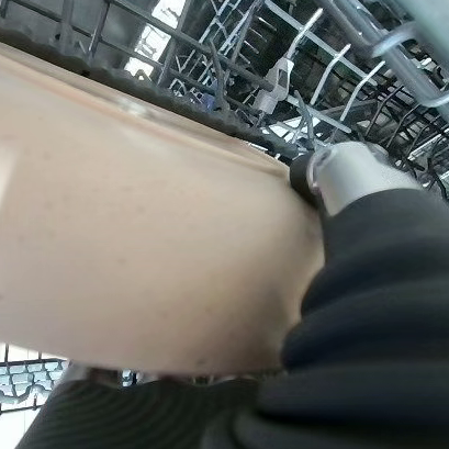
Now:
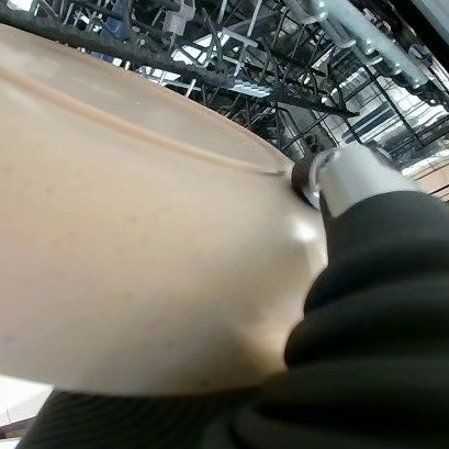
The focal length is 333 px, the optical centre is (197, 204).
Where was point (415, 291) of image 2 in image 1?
on the gripper
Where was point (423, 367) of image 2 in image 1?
on the gripper
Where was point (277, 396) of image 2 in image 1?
on the gripper
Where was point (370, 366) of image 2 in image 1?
on the gripper
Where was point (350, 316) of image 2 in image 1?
on the gripper
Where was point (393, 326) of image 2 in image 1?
on the gripper
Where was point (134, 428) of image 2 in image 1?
on the gripper
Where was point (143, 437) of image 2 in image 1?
on the gripper
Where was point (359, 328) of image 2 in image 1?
on the gripper
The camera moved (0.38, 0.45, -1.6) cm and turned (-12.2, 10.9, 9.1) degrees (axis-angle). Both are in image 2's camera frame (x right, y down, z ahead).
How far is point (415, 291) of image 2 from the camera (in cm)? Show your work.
Same point in image 1: it moves with the camera, so can't triangulate
Depth ≈ 4.7 cm
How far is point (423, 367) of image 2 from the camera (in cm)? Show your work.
Same point in image 1: it moves with the camera, so can't triangulate
Depth ≈ 4.2 cm
